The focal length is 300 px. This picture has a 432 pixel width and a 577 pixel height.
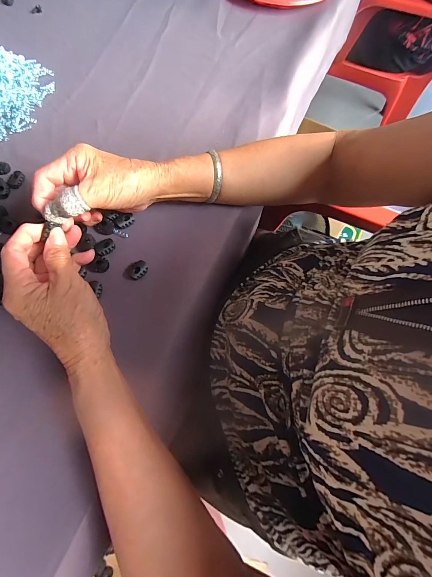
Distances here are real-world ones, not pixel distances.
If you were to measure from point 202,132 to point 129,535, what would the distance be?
41.7 centimetres

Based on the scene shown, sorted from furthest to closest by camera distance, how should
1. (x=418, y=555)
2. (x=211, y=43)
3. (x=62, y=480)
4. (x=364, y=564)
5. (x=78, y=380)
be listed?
(x=211, y=43), (x=62, y=480), (x=78, y=380), (x=364, y=564), (x=418, y=555)

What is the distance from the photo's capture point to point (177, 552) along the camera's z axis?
9.18 inches

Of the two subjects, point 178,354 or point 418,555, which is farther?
point 178,354

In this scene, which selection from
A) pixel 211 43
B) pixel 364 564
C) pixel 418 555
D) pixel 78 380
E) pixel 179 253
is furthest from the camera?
pixel 211 43

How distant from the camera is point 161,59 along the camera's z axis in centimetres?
42.2

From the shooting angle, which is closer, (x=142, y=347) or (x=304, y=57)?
(x=142, y=347)

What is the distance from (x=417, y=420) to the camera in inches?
7.00

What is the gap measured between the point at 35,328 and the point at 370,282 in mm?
261

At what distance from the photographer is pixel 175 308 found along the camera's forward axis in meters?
0.340

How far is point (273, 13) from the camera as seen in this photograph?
490 millimetres

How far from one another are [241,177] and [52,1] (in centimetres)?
51.9

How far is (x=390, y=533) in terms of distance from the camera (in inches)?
7.24

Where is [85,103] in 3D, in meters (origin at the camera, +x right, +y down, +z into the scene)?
(-0.195, -0.278, 0.382)

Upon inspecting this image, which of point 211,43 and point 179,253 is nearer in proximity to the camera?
point 179,253

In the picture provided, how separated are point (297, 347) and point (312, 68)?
0.475 meters

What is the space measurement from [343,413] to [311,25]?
2.005 feet

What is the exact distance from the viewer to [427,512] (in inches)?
6.65

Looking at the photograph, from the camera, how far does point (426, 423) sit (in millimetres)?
174

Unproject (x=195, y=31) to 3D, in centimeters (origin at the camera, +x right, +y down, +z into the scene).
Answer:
(-3.7, -45.7, 45.2)

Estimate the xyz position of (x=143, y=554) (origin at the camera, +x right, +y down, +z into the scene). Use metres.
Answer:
(-0.051, 0.167, 0.227)

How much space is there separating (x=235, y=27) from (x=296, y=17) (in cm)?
12.3

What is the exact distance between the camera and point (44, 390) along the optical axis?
291 mm
